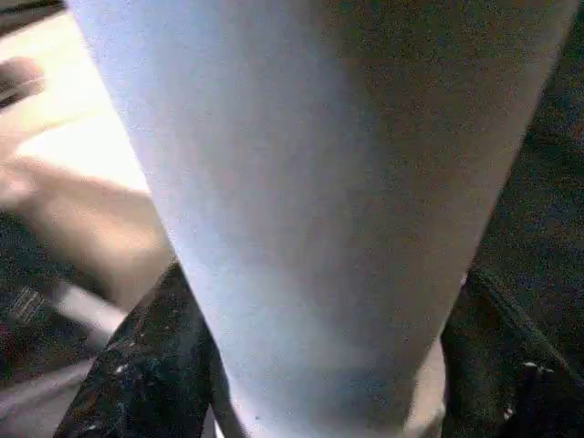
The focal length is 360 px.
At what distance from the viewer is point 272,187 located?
0.146 feet

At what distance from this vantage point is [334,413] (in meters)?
0.077

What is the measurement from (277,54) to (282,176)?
0.045ft

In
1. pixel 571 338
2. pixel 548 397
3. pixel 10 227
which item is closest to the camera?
pixel 548 397

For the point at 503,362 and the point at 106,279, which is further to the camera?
the point at 106,279

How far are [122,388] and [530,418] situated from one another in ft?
0.239

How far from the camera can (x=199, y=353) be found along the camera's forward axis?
81 mm

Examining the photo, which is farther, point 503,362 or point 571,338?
point 571,338

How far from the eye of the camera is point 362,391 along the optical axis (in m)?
0.072

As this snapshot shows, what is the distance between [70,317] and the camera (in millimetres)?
153

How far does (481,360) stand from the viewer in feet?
0.246

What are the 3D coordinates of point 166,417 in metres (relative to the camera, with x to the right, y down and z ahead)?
(-0.025, 0.039, 0.072)

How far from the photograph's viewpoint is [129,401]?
6.2cm

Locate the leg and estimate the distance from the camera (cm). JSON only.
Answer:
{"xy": [319, 183], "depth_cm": 4.4}

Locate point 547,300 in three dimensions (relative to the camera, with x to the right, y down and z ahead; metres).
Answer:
(0.100, 0.031, 0.139)

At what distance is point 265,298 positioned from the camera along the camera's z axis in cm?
5.7

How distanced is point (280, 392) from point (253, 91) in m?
0.060

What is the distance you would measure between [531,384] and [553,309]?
0.093 meters
